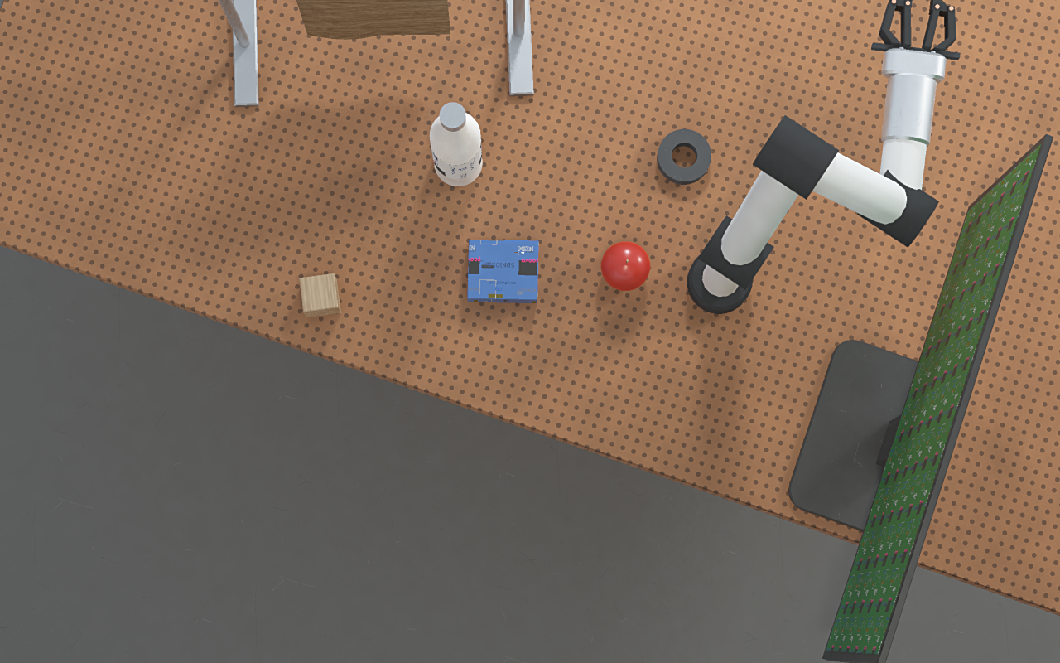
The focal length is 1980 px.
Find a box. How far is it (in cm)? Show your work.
Location: (503, 271)
Endpoints: (468, 270), (537, 272)
Size in the image = √((537 - 468)² + (272 - 270)²) = 69 px
Actual size ≈ 8.5 cm
Distance = focal length · actual size / size in the image = 1980 · 8.5 / 69 = 243.9 cm
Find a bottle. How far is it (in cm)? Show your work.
Location: (456, 146)
Endpoints: (431, 146), (480, 142)
Size in the image = √((480 - 431)² + (146 - 142)²) = 49 px
Actual size ≈ 5.8 cm
Distance = focal length · actual size / size in the image = 1980 · 5.8 / 49 = 234.4 cm
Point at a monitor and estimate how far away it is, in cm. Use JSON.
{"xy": [924, 428], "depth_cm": 208.1}
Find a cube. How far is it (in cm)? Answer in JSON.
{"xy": [320, 295], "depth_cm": 239.5}
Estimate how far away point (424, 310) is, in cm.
243.6
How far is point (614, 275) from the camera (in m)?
2.396
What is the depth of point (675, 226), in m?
2.455
